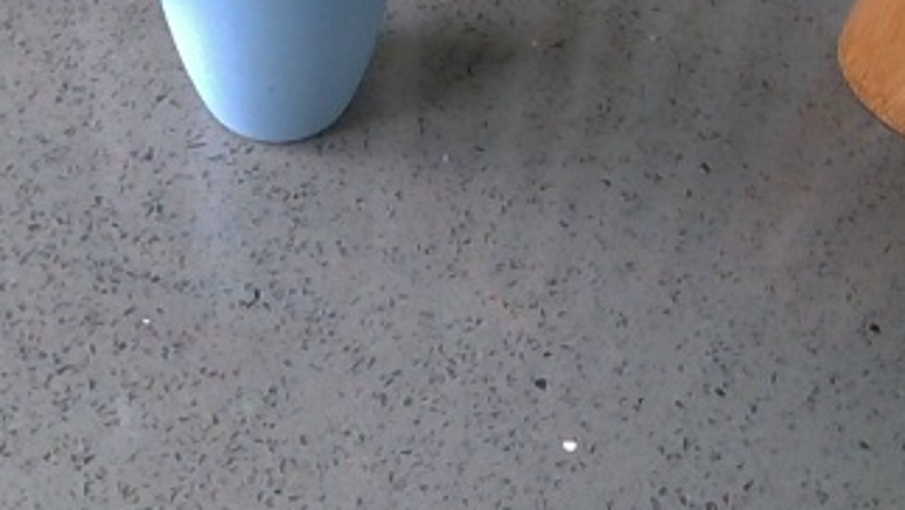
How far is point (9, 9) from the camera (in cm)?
41.8
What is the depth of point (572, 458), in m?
0.31
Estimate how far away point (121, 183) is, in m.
0.37
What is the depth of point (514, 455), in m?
0.31
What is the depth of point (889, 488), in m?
0.31
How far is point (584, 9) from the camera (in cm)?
42.6
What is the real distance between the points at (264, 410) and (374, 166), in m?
0.09
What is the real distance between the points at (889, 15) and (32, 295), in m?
0.30
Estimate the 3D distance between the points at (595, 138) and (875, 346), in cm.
10.7
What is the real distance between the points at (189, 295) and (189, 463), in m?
0.05
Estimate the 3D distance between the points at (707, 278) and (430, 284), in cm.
8.9
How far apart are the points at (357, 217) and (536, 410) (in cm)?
8.3
